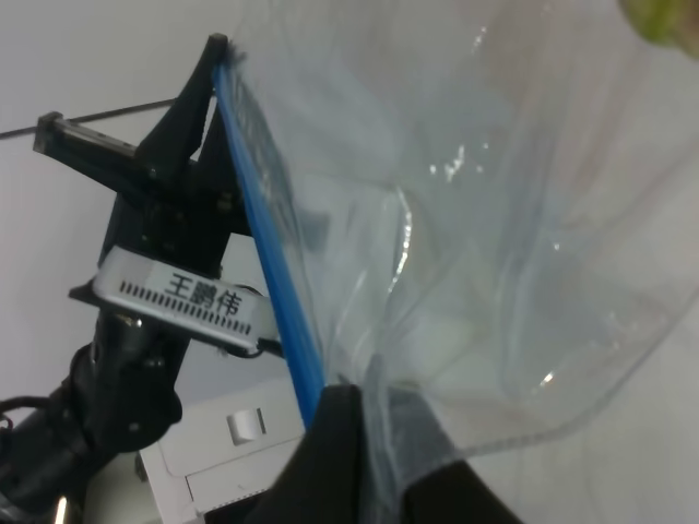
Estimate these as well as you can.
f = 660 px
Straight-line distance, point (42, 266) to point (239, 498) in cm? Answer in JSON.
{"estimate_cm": 86.3}
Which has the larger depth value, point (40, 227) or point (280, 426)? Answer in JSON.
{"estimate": "point (280, 426)"}
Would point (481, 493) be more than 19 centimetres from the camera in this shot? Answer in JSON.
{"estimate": false}
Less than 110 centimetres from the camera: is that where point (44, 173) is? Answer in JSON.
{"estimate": true}
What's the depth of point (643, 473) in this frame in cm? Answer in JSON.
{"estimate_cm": 31.5}
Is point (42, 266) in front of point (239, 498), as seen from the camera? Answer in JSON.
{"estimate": true}
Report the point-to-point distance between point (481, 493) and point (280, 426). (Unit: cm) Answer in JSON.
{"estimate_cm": 136.9}
